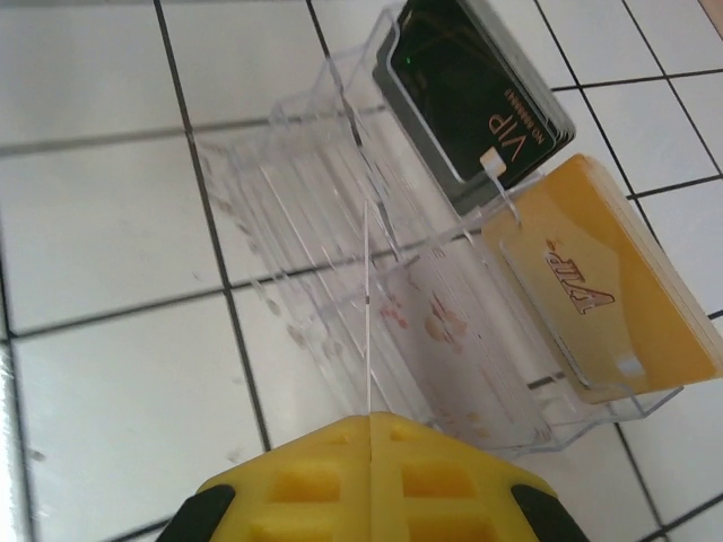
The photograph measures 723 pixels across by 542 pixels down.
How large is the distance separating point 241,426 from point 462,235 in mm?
168

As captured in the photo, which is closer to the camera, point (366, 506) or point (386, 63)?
point (366, 506)

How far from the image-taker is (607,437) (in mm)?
262

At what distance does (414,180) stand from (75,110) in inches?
7.84

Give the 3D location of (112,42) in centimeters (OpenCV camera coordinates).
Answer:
(-14.9, -13.9, 26.4)

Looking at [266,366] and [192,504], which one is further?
[266,366]

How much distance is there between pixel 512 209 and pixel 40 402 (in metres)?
0.223

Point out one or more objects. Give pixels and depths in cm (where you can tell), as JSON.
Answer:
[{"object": "white credit card", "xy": [368, 316], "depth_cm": 23.8}, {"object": "clear tray", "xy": [295, 192]}]

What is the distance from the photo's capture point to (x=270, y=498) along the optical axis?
65mm

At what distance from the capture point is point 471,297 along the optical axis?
0.180m

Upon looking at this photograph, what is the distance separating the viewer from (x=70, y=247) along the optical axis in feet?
0.728

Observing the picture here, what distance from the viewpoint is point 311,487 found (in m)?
0.071

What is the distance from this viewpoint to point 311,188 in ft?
0.870

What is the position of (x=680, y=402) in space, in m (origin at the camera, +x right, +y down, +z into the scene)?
(0.205, 0.081, 0.283)

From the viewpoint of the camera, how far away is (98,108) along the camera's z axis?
249 mm

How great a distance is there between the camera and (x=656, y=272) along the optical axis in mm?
153

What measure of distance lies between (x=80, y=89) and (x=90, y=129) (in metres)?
0.027

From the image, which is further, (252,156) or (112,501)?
(252,156)
